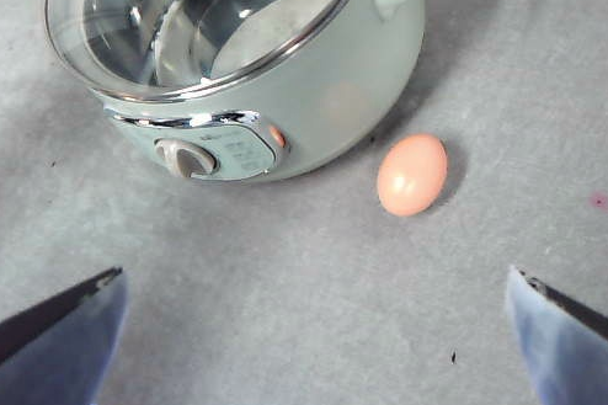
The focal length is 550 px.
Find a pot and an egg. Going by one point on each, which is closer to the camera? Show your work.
Pot: pixel (244, 48), depth ≈ 45.8 cm
Egg: pixel (414, 170), depth ≈ 35.8 cm
Compare the depths: 35.8 < 45.8
Answer: egg
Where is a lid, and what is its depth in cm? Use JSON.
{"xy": [154, 24], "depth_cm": 44.6}
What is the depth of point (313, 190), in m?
0.42
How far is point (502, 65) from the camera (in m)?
0.41
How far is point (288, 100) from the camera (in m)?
0.33
